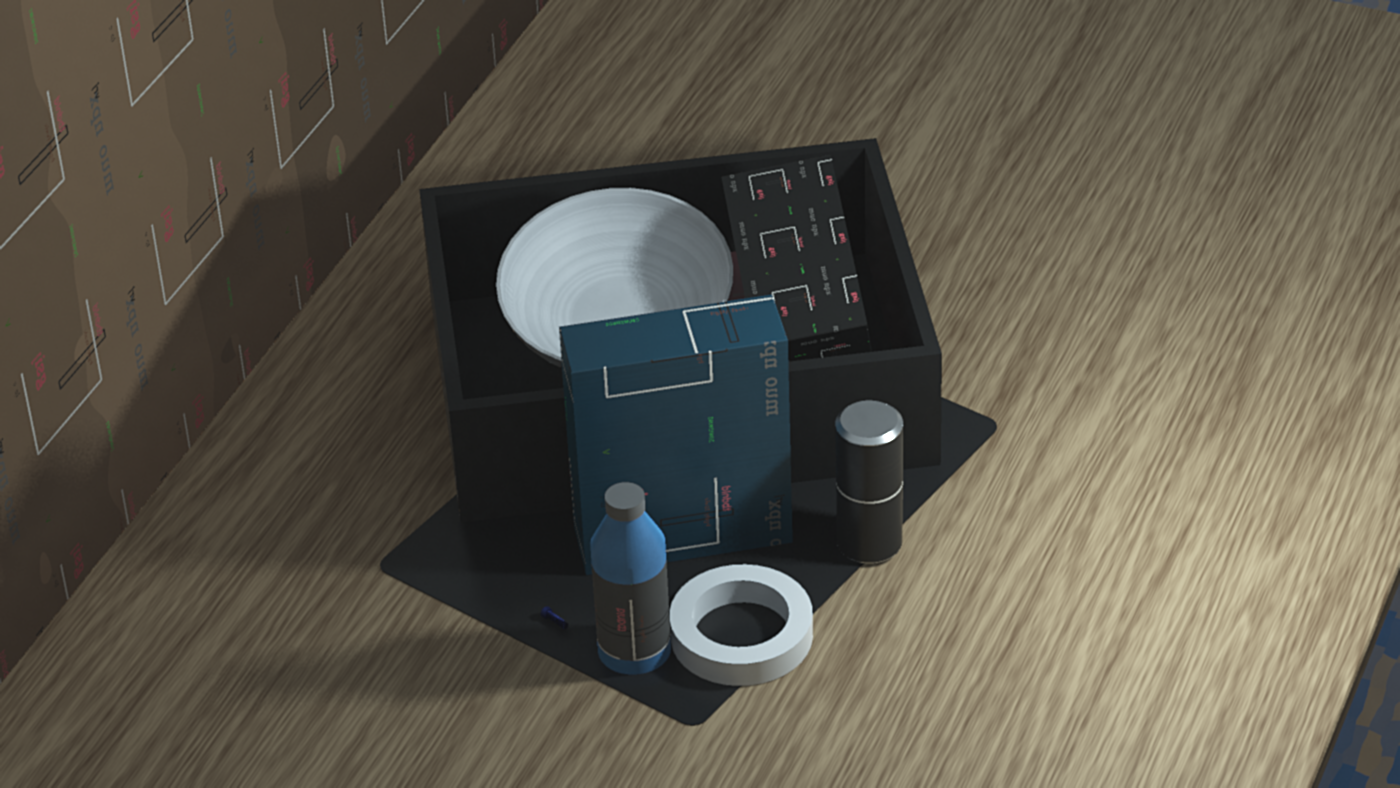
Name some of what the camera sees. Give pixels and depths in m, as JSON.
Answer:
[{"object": "bolt", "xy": [553, 617], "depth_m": 2.806}]

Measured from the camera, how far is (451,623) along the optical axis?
9.241 ft

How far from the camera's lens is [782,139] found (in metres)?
3.298

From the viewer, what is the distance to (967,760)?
2.683m

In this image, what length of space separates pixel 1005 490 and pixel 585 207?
43.0cm

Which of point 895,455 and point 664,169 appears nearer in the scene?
point 895,455

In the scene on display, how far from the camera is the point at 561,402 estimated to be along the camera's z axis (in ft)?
9.314

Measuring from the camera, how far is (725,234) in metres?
3.119

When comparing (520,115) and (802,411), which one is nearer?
(802,411)

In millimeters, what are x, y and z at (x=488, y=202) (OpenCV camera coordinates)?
(-183, -165, 3061)

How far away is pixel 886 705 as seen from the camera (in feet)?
8.958

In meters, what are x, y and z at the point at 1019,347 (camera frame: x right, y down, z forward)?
(0.275, -0.040, 3.055)

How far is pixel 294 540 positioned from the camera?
2898mm

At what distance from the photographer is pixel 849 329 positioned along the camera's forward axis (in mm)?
2868

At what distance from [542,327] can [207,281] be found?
1.202 ft

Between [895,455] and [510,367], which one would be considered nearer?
[895,455]

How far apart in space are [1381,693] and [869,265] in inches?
36.92

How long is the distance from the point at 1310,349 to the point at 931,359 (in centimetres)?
37.9
